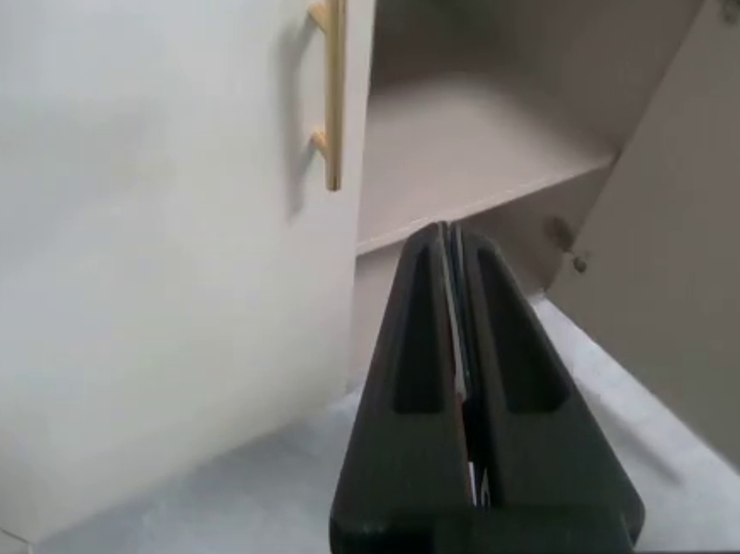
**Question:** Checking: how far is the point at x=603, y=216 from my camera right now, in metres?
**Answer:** 0.747 m.

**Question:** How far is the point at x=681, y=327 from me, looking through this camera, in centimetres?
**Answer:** 71.7 cm.

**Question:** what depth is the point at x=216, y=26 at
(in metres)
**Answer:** 0.299 m.

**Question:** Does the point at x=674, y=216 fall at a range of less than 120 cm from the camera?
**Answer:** Yes.

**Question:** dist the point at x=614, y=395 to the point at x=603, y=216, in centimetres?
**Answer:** 30.7 cm.

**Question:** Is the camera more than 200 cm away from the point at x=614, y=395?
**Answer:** No.

